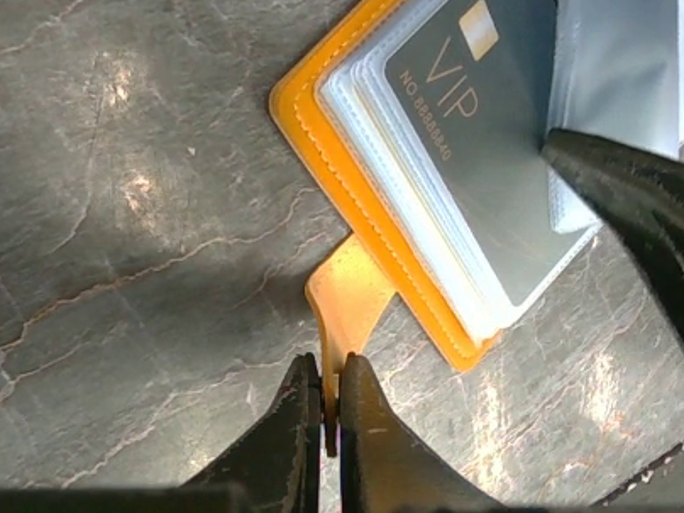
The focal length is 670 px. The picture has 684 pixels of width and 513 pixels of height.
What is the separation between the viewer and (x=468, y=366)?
196 millimetres

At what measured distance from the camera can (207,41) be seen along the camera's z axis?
12.7cm

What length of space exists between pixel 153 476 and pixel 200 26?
0.314 feet

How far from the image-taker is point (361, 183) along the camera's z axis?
0.497 feet

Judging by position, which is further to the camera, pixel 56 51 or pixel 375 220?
pixel 375 220

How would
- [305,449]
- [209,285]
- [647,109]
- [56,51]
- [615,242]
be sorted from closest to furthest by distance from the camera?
[305,449] < [56,51] < [209,285] < [647,109] < [615,242]

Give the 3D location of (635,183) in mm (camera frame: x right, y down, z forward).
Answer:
(62, -15, 141)

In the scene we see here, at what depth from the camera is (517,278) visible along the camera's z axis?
0.594 feet

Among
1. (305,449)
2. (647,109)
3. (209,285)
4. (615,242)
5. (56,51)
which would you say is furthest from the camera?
(615,242)

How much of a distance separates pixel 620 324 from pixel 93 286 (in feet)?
0.632

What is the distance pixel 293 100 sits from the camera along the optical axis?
0.453 ft

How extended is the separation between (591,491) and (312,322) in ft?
0.582

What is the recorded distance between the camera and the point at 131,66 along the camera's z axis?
0.120 m

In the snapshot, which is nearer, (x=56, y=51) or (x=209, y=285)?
(x=56, y=51)

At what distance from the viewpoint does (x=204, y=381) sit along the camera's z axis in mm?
147

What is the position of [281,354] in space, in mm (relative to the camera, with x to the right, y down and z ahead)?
(-14, 23, 158)

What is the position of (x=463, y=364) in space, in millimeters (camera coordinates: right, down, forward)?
(35, 32, 194)

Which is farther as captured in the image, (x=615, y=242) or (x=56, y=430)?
(x=615, y=242)

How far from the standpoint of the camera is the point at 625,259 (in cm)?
23.4

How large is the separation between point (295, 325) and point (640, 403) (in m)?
0.184

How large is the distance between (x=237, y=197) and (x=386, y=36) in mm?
46

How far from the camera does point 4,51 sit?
0.108 meters

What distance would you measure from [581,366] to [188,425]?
0.494ft
